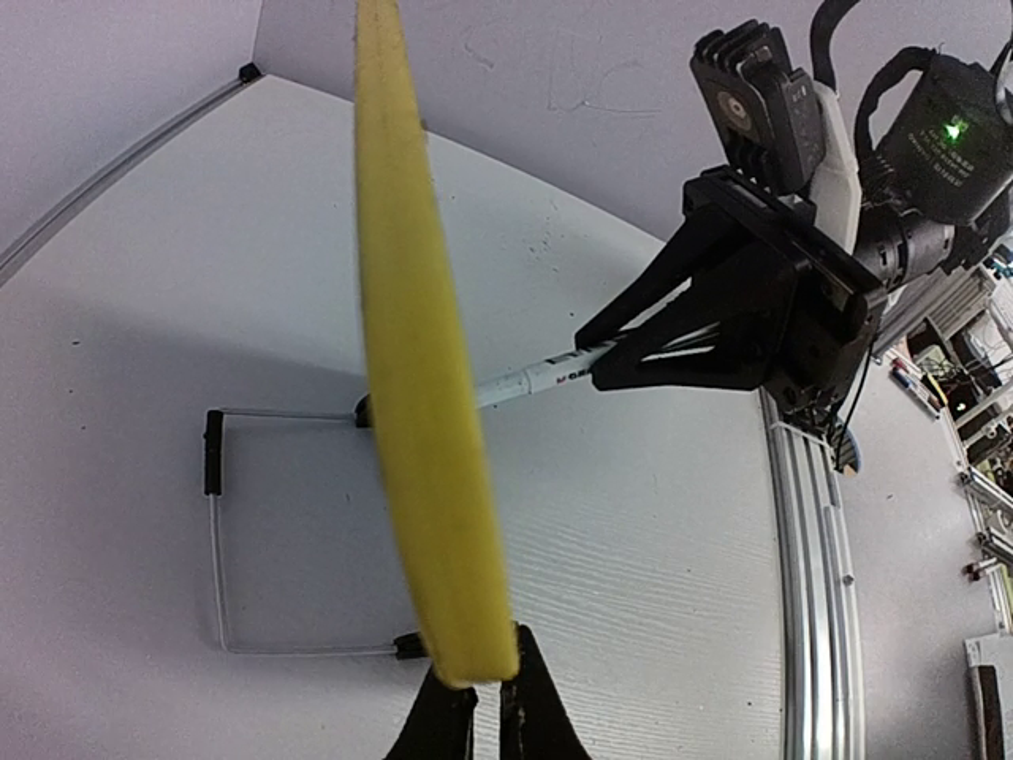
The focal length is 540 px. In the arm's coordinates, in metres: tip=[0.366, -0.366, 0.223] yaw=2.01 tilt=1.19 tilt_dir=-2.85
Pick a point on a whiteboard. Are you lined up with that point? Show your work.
Whiteboard: pixel (195, 292)
Going straight down, the gripper lands at: (356, 711)
Gap right in the picture ≈ -0.171 m
Gap up in the picture ≈ 0.265 m
Picture right, in the arm's axes = (cos(yaw), sin(yaw)) = (cos(2.01), sin(2.01)) = (-0.425, 0.905)
Picture up, in the arm's axes = (-sin(yaw), cos(yaw)) = (-0.905, -0.425)
Move = gap right * picture right + gap up * picture up = -0.171 * (-0.425, 0.905) + 0.265 * (-0.905, -0.425) = (-0.167, -0.267) m
Target = tip + move = (0.366, -0.366) + (-0.167, -0.267) = (0.199, -0.633) m
Length of the move = sqrt((-0.167)^2 + (-0.267)^2) = 0.315 m
Lined up (within 0.02 m)? 0.315 >= 0.02, so no
